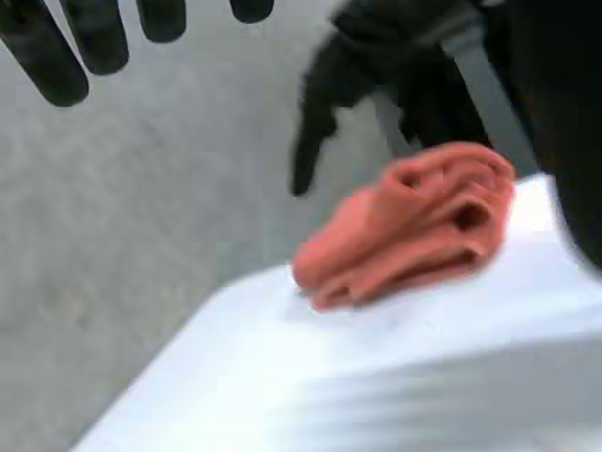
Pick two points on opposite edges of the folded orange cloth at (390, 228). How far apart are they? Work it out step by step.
Real span ≈ 24.2 cm
Edge pixels: (296, 255), (514, 194)
Span in the image = √((514 - 296)² + (255 - 194)²) = 226 px
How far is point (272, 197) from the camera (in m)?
1.096
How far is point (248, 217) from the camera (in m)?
1.022
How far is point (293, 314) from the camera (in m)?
0.638
